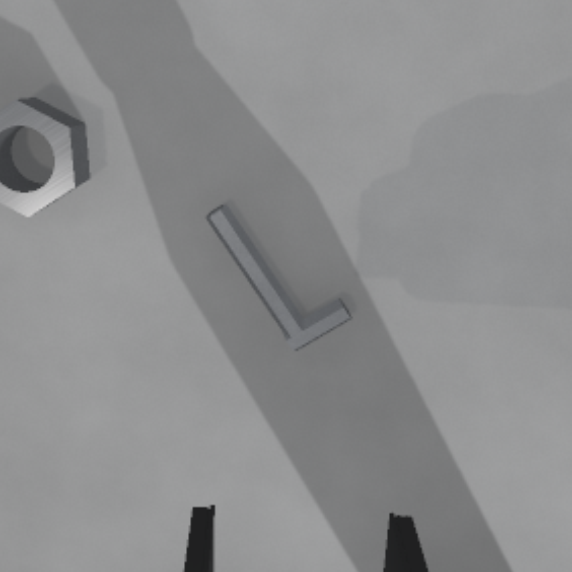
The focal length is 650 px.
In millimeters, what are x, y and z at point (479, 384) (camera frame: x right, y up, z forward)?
(66, -33, 236)

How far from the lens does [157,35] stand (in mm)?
197

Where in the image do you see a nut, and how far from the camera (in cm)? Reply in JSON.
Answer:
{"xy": [1, 163], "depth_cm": 20.1}

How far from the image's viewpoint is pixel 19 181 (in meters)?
0.20

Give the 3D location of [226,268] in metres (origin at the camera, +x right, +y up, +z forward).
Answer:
(-0.021, 0.007, 0.222)

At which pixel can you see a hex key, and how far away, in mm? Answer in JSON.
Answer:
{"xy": [270, 284], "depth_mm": 216}

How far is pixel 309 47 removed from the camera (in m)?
0.20

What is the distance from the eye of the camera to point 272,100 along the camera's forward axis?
0.670ft

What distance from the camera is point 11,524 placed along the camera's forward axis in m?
0.26

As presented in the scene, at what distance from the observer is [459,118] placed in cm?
20.7

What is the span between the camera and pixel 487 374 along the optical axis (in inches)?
9.26

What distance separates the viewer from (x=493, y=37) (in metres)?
0.20
